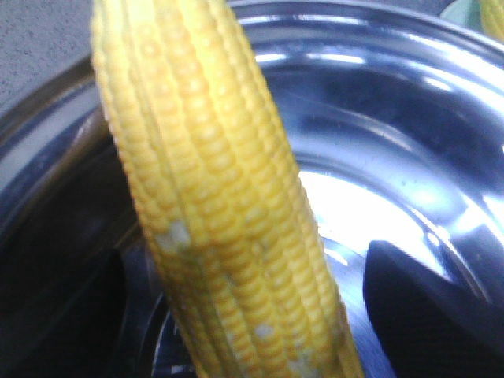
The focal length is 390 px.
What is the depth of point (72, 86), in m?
0.116
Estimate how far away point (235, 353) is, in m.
0.103
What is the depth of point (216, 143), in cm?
9.4
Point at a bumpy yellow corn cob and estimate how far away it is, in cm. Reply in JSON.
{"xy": [226, 216], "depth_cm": 9.5}
